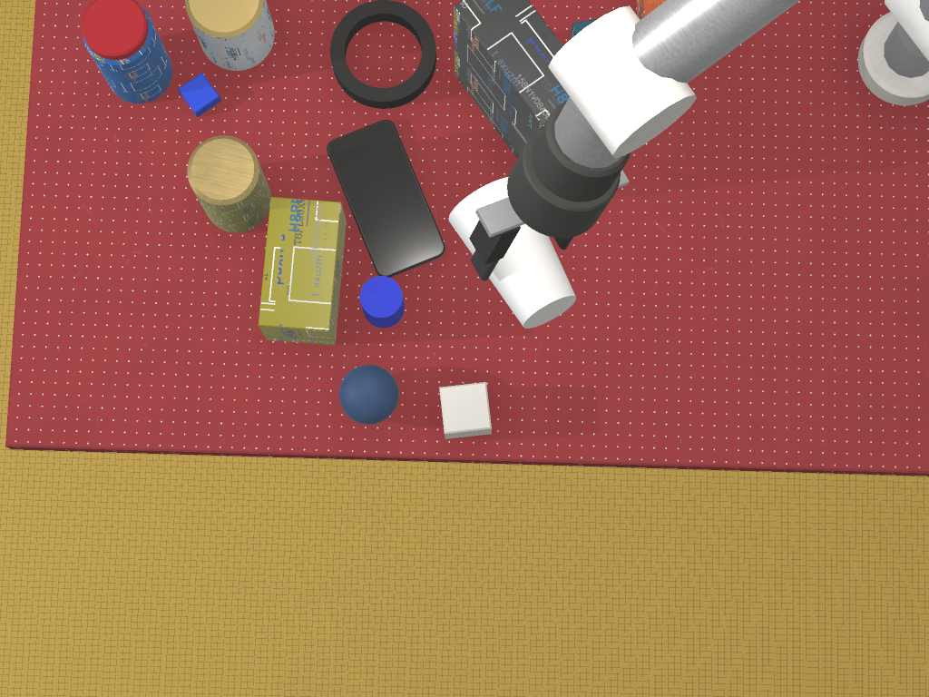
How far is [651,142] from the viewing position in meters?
1.919

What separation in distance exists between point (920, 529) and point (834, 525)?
0.113 metres

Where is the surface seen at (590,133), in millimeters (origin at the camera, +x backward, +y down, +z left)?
(-1323, -145, -85)

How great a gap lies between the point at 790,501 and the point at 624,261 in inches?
31.06

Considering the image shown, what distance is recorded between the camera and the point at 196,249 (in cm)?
190.2

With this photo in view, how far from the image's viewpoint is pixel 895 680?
2543mm

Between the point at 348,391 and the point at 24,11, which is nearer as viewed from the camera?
the point at 348,391

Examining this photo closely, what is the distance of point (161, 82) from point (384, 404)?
1.264ft

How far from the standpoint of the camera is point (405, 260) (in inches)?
74.48

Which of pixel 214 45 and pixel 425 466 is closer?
pixel 214 45

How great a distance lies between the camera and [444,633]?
2.554m

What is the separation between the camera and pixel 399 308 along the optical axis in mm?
1839

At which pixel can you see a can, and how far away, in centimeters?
[229, 183], 178.8 centimeters

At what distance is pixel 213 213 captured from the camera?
72.22 inches

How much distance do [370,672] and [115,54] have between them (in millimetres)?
1048

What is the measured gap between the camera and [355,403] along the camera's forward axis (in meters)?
1.825

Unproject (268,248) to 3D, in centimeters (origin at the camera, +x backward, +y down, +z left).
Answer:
(-181.8, -9.3, 18.3)

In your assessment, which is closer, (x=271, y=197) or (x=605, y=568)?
(x=271, y=197)
